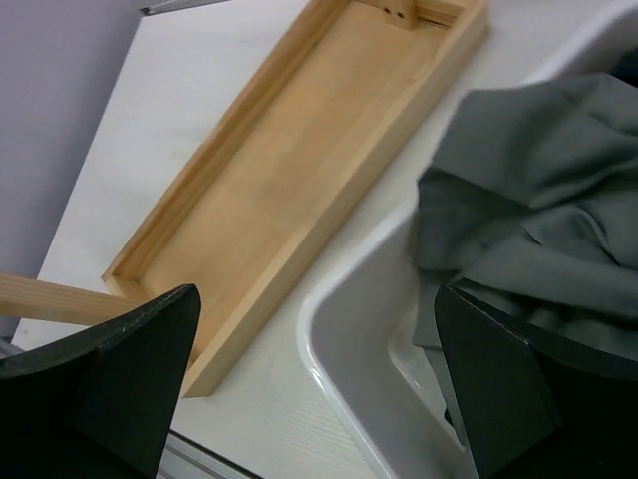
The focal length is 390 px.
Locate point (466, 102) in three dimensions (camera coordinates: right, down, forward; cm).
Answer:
(9.6, -8.7, 25.0)

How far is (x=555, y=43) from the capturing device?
16.81 inches

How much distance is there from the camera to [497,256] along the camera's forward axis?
25.0 cm

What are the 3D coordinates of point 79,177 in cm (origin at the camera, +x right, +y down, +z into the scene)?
(-46.8, -12.0, 76.6)

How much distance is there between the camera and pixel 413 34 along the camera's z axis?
0.509 metres

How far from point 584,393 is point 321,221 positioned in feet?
1.244

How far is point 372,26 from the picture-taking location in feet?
1.776

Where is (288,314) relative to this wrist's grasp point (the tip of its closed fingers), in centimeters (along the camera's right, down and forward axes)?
(-3.1, 7.3, 32.0)

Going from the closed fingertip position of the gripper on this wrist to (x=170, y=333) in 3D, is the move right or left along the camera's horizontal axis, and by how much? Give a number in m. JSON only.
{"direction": "left", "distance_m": 0.043}

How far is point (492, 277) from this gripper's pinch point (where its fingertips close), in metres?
0.154

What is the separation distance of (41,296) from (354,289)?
30.5 cm

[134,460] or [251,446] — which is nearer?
[134,460]

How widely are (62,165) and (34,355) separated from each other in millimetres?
858

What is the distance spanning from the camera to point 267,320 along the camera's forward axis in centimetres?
47.2

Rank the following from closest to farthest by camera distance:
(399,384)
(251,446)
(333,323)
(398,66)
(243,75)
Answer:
(333,323) < (399,384) < (251,446) < (398,66) < (243,75)

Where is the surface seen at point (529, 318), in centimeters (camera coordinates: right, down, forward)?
(13.8, 5.2, 25.3)

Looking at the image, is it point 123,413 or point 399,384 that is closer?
point 123,413

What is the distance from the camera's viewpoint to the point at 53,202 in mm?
781

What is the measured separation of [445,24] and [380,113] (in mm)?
133

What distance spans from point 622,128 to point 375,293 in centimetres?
19.8

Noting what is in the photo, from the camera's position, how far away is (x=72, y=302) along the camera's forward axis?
402mm

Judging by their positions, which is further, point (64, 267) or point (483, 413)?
point (64, 267)

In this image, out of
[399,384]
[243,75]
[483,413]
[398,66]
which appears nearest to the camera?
[483,413]

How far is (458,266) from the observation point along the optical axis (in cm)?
28.9

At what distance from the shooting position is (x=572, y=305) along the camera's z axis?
0.220m

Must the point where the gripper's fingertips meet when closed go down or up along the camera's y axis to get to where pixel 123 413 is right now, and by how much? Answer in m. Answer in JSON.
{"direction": "down", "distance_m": 0.024}

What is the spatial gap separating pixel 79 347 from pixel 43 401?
19 mm
